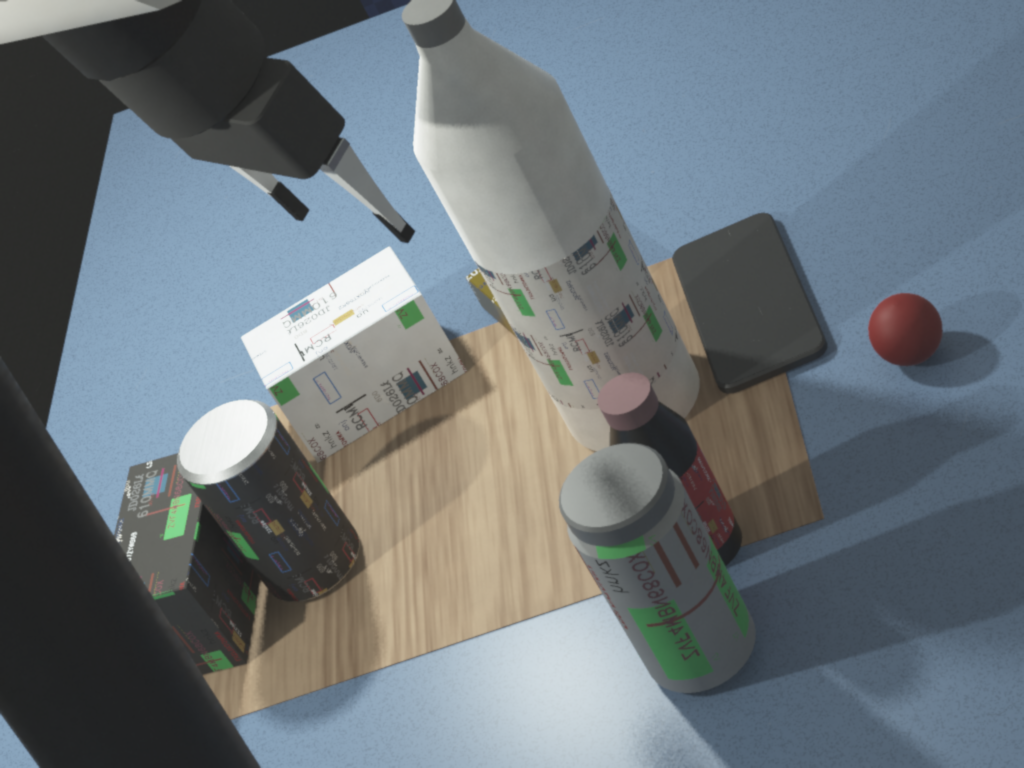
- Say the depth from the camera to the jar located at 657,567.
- 102.7 cm
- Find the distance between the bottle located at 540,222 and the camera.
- 112.9 cm
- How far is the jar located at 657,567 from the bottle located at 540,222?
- 21.6 cm
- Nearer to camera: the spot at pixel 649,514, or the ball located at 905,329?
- the spot at pixel 649,514
